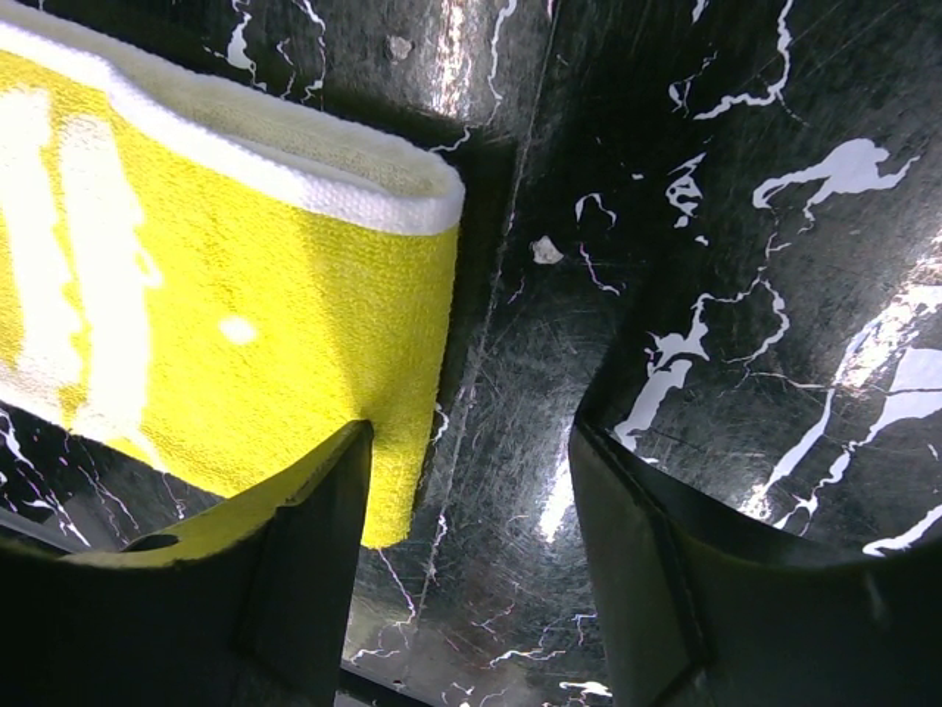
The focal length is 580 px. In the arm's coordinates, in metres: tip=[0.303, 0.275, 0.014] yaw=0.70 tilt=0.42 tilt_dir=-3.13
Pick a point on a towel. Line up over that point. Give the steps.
Towel: at (227, 257)
Going straight down, the gripper lands at: (482, 411)
Offset right in the image ~ -0.054 m
Offset up in the image ~ 0.047 m
Image right, in the arm's axes = (cos(yaw), sin(yaw)) = (cos(0.70), sin(0.70)) = (0.765, 0.644)
Image up, in the arm's axes = (-sin(yaw), cos(yaw)) = (-0.644, 0.765)
Move = offset right * image right + offset up * image up = -0.054 * (0.765, 0.644) + 0.047 * (-0.644, 0.765) = (-0.072, 0.001) m
Target = tip + move = (0.303, 0.275) + (-0.072, 0.001) = (0.231, 0.276) m
Distance to move = sqrt((-0.072)**2 + 0.001**2) = 0.072 m
Lined up to begin with (within 0.02 m)? 0.072 >= 0.02, so no
